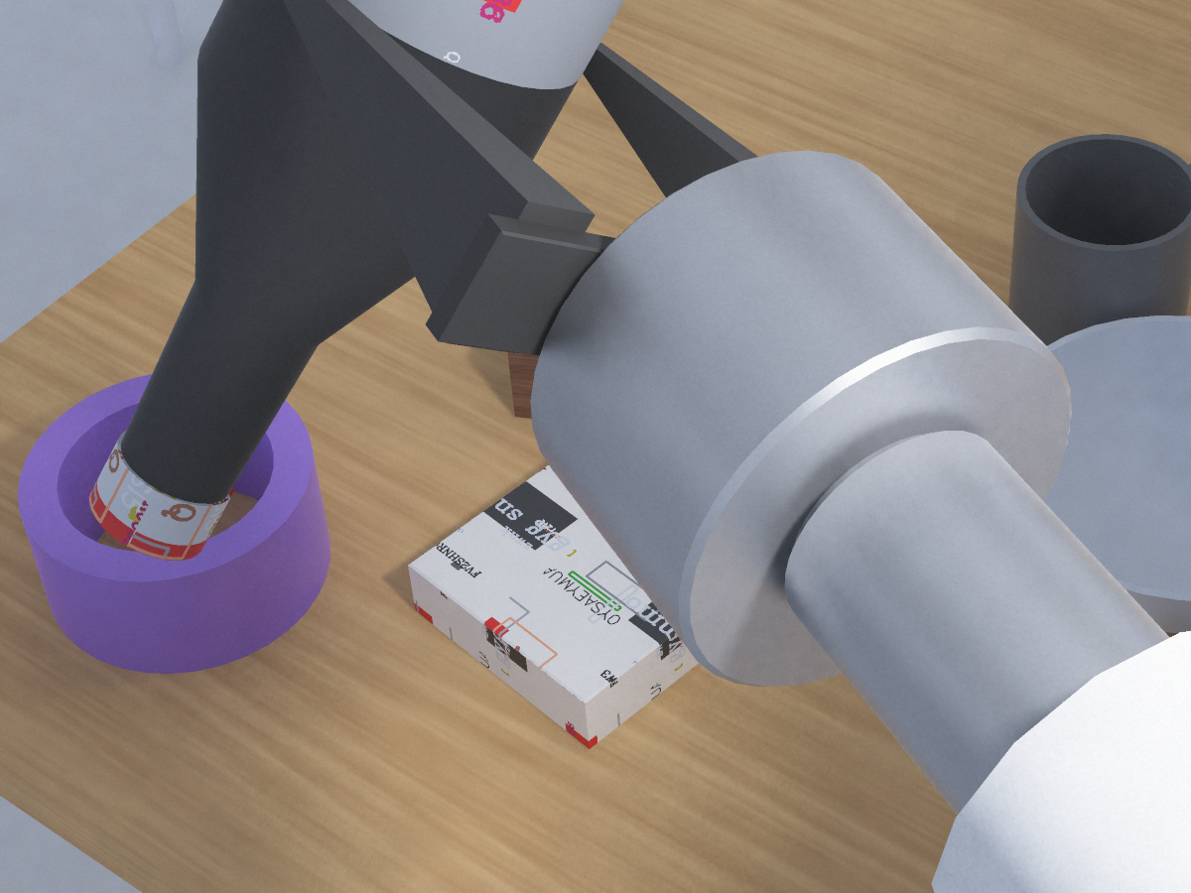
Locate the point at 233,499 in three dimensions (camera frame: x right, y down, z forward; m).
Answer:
(-0.134, 0.020, 0.956)

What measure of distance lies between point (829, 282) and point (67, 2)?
8.152 feet

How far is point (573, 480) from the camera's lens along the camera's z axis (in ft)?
1.524

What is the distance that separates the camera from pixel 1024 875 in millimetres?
381

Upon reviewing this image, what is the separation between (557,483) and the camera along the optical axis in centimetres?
91.6

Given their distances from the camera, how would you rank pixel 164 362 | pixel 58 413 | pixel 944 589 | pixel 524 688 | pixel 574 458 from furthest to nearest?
pixel 58 413 > pixel 524 688 > pixel 164 362 > pixel 574 458 > pixel 944 589

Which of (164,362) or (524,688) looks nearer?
(164,362)

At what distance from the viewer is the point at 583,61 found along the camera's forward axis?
0.551 meters

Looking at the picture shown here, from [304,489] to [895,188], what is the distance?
0.306 m

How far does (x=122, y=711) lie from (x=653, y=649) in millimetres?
186

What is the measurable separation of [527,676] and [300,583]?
0.093 meters

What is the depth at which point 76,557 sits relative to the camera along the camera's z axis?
87.4 cm

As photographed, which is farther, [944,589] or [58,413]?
[58,413]

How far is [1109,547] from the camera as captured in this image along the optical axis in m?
0.908

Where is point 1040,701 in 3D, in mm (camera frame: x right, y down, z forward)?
(69, 40, 399)

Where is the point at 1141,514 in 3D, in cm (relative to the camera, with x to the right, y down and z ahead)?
(19.5, 2.4, 91.8)

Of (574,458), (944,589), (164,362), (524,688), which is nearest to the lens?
(944,589)

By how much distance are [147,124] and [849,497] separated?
2.288 meters

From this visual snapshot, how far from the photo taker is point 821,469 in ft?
1.417

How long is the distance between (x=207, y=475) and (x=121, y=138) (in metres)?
2.084

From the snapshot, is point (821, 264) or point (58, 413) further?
point (58, 413)

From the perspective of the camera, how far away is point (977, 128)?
1084 millimetres

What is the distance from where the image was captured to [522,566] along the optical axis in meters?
0.889
